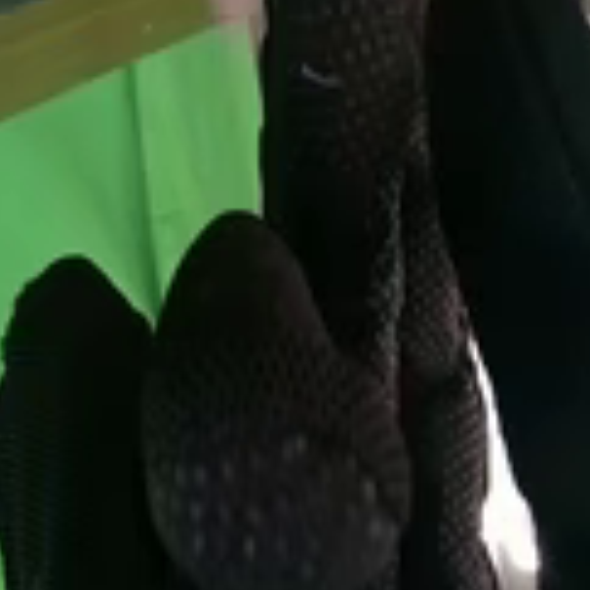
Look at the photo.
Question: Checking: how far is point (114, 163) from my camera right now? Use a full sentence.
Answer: In this image, the depth of point (114, 163) is roughly 113.3 cm.

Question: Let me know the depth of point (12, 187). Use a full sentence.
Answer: The depth at point (12, 187) is 103.5 cm.

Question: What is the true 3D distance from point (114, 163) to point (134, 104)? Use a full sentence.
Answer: The estimated distance from point (134, 104) to point (114, 163) is 8.3 cm.

